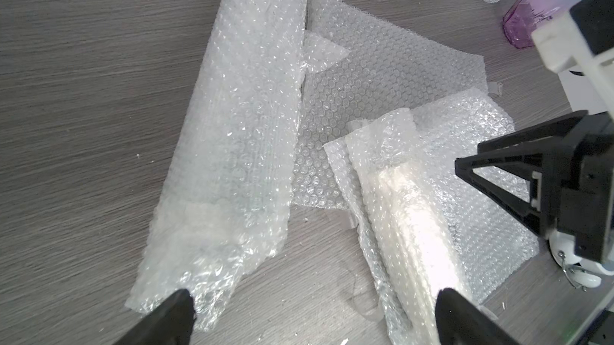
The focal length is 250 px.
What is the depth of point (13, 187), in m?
0.193
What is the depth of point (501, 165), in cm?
19.5
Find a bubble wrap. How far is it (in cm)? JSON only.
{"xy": [221, 212], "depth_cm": 15.7}
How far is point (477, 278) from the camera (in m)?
0.335
